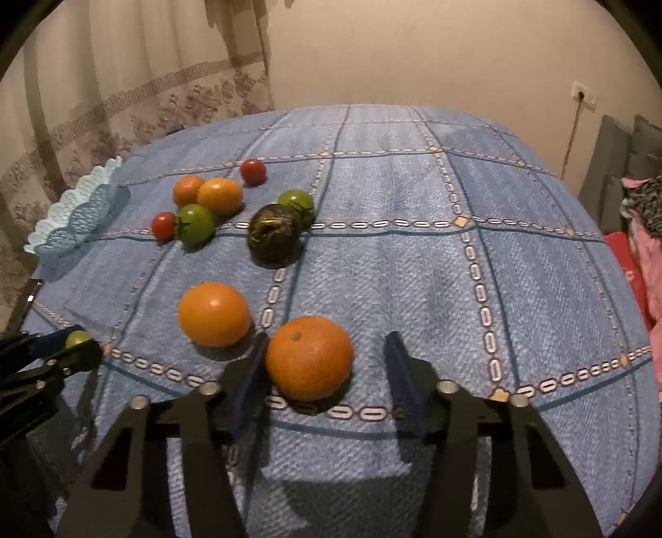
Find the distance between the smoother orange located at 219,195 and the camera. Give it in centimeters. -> 19.4cm.
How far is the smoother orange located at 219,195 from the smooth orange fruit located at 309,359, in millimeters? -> 164mm.
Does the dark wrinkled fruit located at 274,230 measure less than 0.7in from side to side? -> No.
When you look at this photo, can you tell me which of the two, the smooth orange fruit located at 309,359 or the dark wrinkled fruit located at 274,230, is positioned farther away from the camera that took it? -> The dark wrinkled fruit.
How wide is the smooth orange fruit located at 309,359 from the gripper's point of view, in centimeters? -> 3.6cm.
